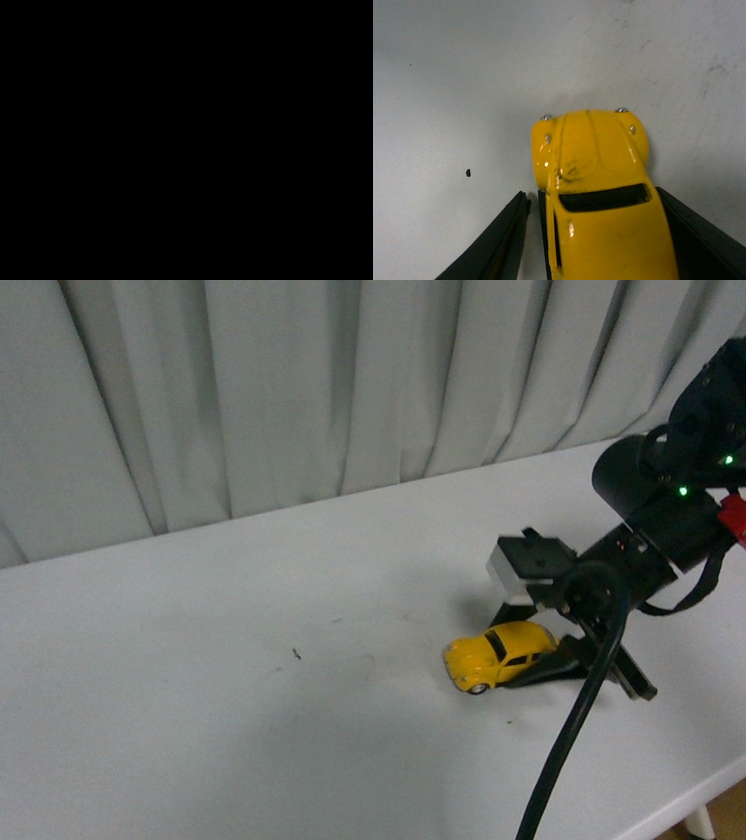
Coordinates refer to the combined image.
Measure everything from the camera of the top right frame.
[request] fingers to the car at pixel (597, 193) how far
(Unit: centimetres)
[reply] roughly 2.2 centimetres
